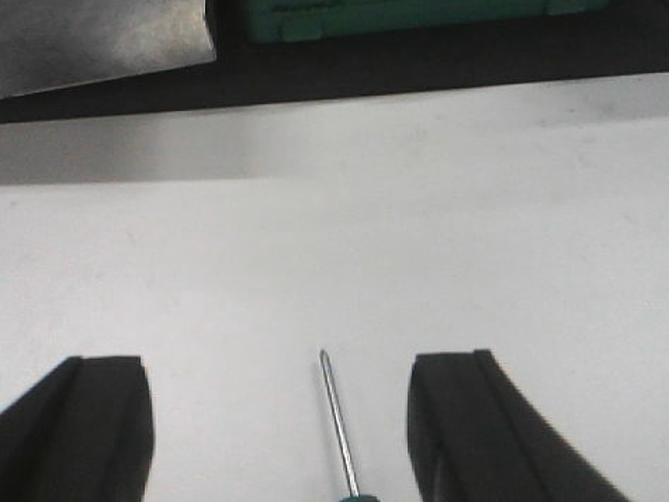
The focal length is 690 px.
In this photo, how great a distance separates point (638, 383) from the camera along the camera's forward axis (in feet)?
1.496

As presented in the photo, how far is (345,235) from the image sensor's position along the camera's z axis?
53.0cm

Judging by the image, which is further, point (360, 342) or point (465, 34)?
point (465, 34)

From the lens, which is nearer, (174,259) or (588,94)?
(174,259)

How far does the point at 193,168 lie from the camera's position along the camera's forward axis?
0.574 metres

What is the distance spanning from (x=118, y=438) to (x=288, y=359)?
369mm

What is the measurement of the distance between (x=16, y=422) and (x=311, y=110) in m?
0.561

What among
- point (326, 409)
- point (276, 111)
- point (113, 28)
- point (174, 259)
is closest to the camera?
point (326, 409)

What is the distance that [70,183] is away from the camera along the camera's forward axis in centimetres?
55.7

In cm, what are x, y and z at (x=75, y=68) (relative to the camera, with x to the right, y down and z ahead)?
(-20.8, -14.7, 53.9)

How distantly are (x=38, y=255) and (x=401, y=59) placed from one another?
0.364 metres

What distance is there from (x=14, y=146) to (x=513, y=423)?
58.7 centimetres

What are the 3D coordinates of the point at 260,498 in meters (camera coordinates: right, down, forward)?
(-0.042, 0.140, 0.397)

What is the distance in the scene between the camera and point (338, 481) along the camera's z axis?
0.406 m

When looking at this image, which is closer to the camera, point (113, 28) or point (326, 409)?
point (326, 409)

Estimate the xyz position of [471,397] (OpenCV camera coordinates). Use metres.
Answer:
(0.019, 0.020, 0.099)

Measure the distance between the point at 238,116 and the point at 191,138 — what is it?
5.0cm

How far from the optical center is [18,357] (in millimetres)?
448

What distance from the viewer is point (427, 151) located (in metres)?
0.595

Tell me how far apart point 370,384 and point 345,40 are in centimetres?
34.2

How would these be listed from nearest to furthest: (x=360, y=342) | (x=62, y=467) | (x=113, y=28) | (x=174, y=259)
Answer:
(x=62, y=467) < (x=360, y=342) < (x=174, y=259) < (x=113, y=28)

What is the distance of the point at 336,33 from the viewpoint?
0.626 metres

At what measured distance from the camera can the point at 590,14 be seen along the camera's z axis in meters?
0.673
